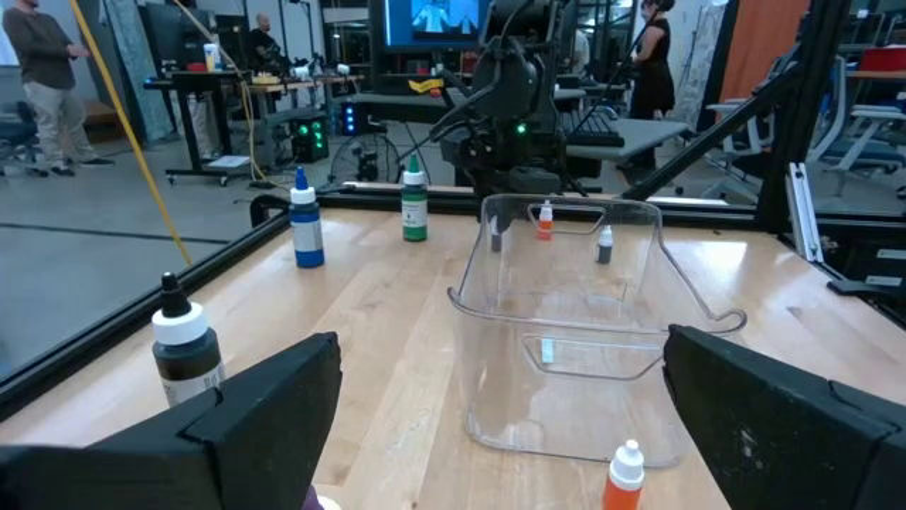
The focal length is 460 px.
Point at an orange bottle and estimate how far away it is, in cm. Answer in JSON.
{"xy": [627, 465], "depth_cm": 23.4}
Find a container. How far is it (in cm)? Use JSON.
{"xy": [561, 408], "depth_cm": 28.6}
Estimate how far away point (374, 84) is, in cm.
120.8
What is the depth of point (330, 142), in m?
4.497
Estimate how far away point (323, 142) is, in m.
4.000
